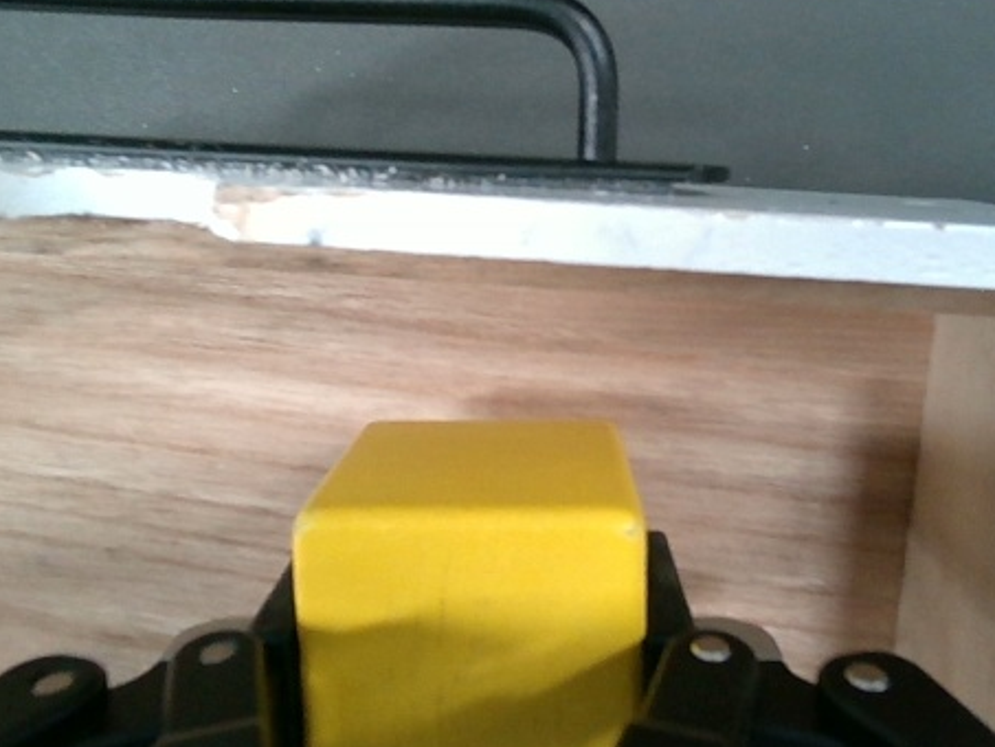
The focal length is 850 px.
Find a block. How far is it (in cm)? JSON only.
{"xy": [471, 552], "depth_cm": 11.7}
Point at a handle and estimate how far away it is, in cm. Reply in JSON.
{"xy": [218, 3], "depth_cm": 15.1}
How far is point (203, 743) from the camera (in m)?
0.09
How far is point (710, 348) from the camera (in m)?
0.19
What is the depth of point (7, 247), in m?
0.19
